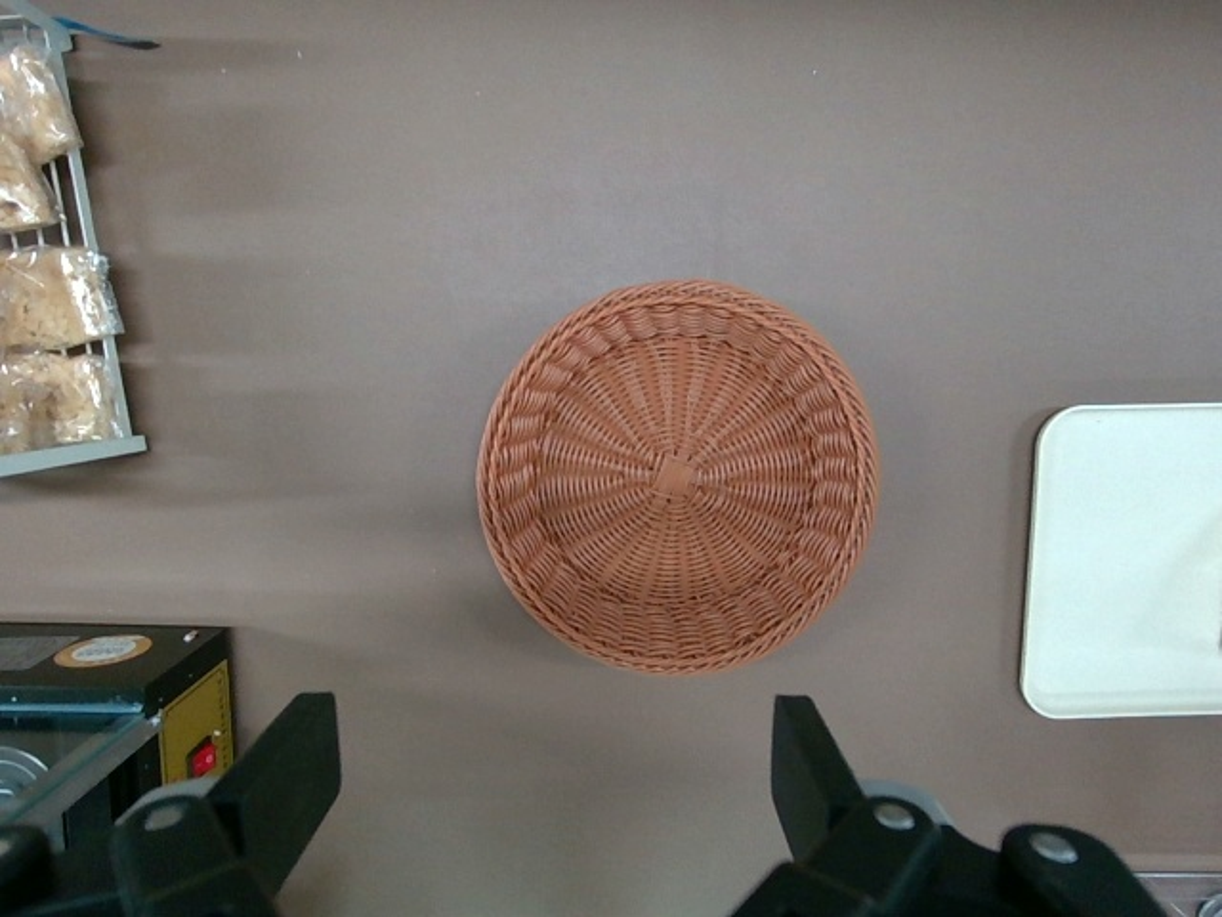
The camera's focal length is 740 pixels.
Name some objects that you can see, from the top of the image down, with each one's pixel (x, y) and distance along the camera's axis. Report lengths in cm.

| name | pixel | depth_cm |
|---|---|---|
| bread in plastic bag | [50, 298] | 53.3 |
| bread in plastic bag | [16, 396] | 53.6 |
| bread in plastic bag | [77, 404] | 54.0 |
| round wicker basket | [676, 476] | 58.6 |
| white plastic tray | [1123, 614] | 61.6 |

